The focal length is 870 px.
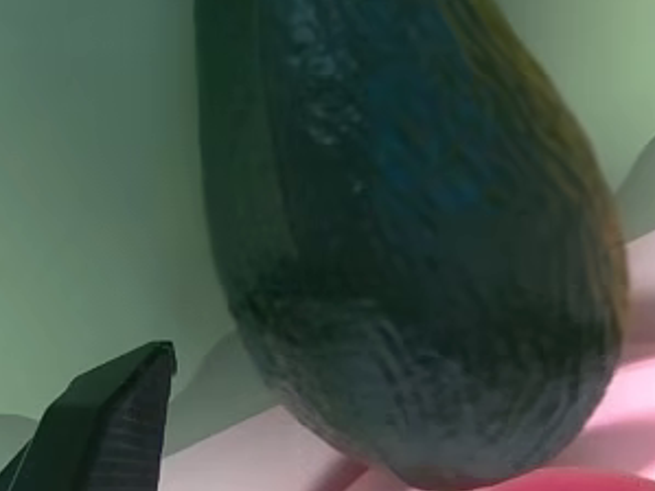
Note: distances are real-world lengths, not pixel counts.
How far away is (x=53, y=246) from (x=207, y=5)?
4.3cm

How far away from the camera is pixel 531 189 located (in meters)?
0.113

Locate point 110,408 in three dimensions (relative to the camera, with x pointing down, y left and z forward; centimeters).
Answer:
(2.0, 2.6, 10.4)

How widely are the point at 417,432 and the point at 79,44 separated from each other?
71 millimetres

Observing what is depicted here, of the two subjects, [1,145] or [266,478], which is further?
[266,478]

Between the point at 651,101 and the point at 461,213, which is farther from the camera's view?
the point at 651,101

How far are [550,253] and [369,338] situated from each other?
27 mm

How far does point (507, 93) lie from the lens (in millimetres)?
113

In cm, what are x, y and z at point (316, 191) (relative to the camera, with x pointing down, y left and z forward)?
(-0.7, 0.1, 11.3)

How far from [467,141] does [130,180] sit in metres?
0.054

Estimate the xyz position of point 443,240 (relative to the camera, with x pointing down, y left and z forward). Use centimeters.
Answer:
(-0.1, -1.5, 11.1)

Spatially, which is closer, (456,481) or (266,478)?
(456,481)

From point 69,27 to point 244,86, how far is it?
25 millimetres

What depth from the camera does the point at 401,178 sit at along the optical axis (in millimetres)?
111

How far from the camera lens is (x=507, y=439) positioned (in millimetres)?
124

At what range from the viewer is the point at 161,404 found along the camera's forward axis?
121 millimetres

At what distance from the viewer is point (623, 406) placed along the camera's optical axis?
0.682ft

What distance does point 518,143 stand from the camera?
0.113m

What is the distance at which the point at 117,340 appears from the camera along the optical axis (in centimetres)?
14.7

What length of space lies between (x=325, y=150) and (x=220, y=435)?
7.7 cm

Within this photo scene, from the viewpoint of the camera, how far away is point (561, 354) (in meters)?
0.119
